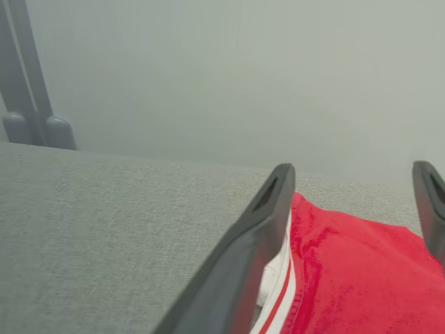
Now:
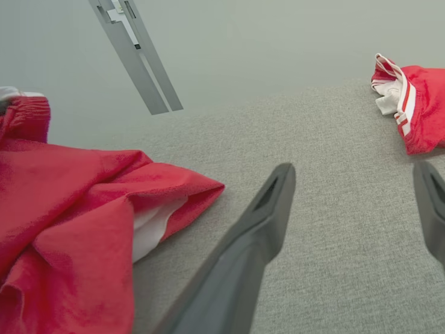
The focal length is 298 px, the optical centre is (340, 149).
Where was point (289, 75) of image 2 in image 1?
[203, 117]
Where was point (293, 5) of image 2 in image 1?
[229, 43]
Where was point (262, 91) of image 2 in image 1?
[162, 125]
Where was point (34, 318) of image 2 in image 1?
out of view
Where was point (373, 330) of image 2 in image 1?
out of view
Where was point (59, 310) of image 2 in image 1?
out of view
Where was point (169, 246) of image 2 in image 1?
out of view
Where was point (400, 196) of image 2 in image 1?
out of view
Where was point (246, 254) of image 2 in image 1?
on the gripper
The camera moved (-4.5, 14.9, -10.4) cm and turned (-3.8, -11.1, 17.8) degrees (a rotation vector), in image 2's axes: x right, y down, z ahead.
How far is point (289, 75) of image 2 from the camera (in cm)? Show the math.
Same point in image 1: (203, 117)
Lens distortion: small
Without the rotation = (203, 117) rotated by (3.8, 11.1, -17.8) degrees = (261, 132)
Shift in y = 132 - 75 = 57 px
Pixels from centre = 132 - 149 = -17 px
Depth = (focal length * move down - pixels from centre * move ahead) / shift = (298 * 14.9 - (-17) * (-10.4)) / 57 = (4440.2 - 176.8) / 57 = 4263.4 / 57 = 74.8 cm
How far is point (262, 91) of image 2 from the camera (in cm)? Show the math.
Same point in image 1: (162, 125)
Lens distortion: small
Without the rotation = (162, 125) rotated by (3.8, 11.1, -17.8) degrees = (230, 151)
Shift in y = 151 - 91 = 60 px
Pixels from centre = 151 - 149 = 2 px
Depth = (focal length * move down - pixels from centre * move ahead) / shift = (298 * 14.9 - 2 * (-10.4)) / 60 = (4440.2 - (-20.8)) / 60 = 4461 / 60 = 74.3 cm
